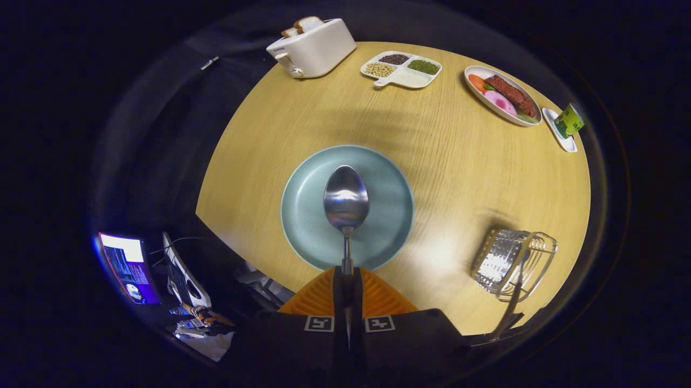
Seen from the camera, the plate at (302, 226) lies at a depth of 279 mm.
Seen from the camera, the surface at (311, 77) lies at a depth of 324 mm.
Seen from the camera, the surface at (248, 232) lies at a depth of 318 mm.
